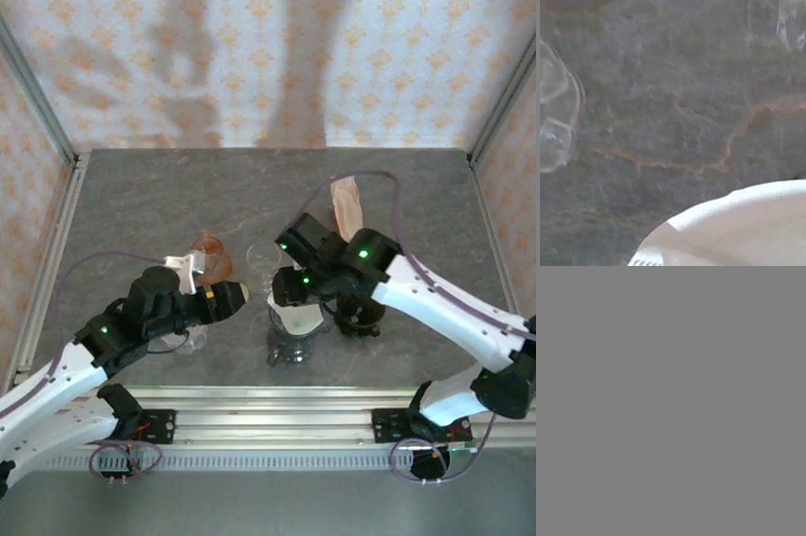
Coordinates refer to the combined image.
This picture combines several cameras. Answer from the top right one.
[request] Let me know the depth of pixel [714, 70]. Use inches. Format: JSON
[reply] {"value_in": 12.5}
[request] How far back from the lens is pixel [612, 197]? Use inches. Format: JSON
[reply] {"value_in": 13.5}
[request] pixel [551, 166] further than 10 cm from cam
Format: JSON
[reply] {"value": true}
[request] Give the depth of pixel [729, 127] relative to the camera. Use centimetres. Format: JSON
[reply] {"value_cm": 31.2}
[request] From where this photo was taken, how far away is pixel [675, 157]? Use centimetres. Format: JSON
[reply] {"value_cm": 32.6}
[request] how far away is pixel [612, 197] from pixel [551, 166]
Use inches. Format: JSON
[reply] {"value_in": 1.9}
